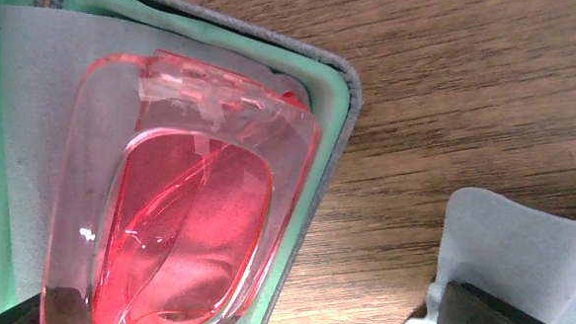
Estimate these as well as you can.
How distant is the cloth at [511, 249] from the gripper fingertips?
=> 2.3 in
